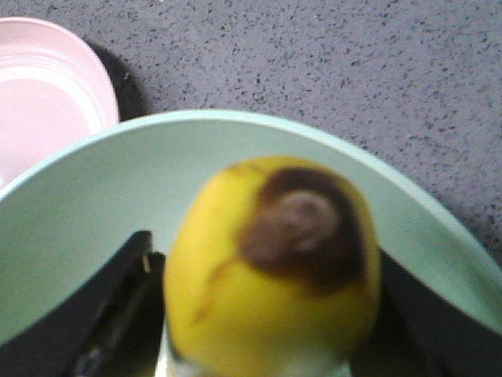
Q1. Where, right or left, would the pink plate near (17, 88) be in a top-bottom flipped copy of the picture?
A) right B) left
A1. B)

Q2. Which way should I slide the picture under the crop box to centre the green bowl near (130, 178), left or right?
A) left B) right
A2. B)

